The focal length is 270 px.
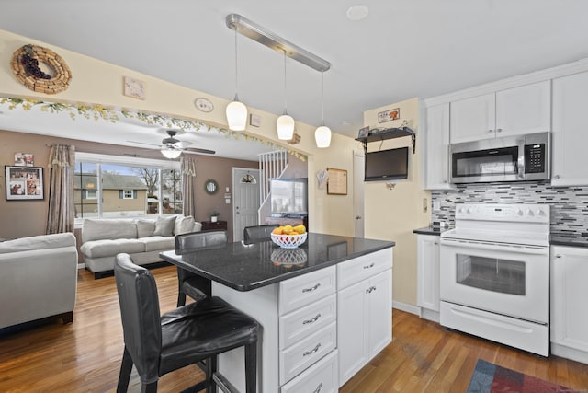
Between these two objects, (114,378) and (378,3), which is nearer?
(378,3)

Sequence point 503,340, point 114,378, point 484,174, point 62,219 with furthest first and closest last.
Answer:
point 62,219
point 484,174
point 503,340
point 114,378

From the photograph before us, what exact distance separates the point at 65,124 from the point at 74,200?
1865mm

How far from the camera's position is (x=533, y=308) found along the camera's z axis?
2148 millimetres

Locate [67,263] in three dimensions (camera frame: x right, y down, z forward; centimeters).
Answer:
(-226, 67, 271)

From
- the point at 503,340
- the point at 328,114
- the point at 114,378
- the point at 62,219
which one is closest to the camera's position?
the point at 114,378

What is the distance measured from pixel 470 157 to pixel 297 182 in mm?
2726

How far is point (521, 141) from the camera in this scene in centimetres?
248

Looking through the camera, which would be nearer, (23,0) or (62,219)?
(23,0)

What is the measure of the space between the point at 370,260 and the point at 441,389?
0.93 metres

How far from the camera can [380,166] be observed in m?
3.30

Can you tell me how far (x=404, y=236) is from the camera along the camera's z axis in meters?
3.12

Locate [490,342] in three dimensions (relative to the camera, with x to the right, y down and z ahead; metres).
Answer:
(1.71, 1.27, 2.36)

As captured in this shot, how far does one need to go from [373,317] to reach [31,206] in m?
5.82

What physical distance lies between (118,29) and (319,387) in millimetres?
2548

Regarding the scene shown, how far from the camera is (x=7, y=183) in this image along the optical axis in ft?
14.7

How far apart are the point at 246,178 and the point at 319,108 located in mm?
4930

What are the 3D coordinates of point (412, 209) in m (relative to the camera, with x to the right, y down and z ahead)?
(1.34, 0.15, 3.06)

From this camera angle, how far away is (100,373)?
6.48ft

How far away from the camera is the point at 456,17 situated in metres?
1.70

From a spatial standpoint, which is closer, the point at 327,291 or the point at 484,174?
the point at 327,291

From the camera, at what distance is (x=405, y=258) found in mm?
3082

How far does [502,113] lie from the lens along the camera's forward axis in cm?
260
